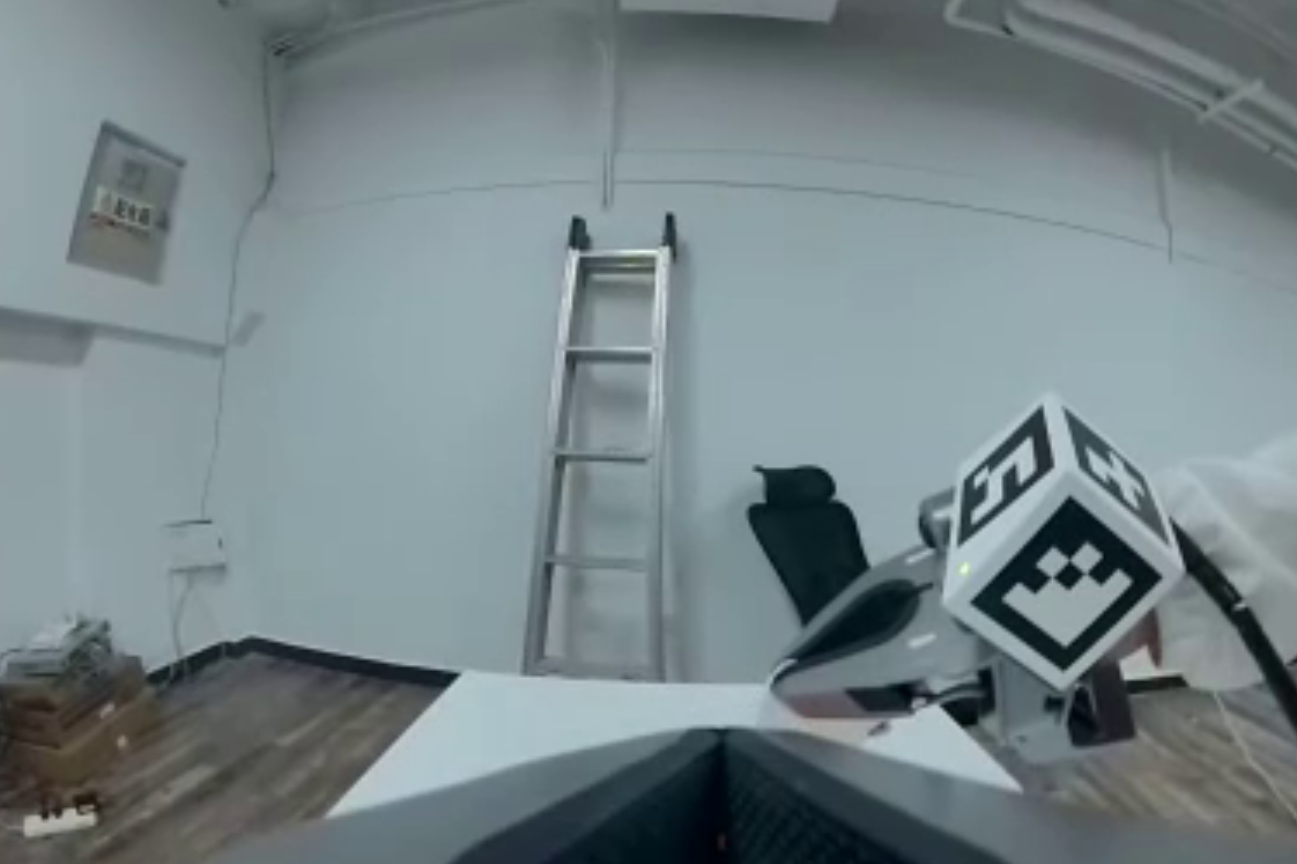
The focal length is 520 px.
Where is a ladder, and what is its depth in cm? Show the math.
Location: (598, 452)
Opposite edges: (547, 446), (669, 447)
Size in pixels = sqrt((669 - 547)^2 + (447 - 446)^2) = 122 px
Physical size: about 38.6 cm
Distance = focal length * physical size / size in pixels = 520 * 38.6 / 122 = 164.5 cm
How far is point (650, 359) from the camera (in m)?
1.675
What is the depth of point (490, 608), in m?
1.837
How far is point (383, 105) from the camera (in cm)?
167.1
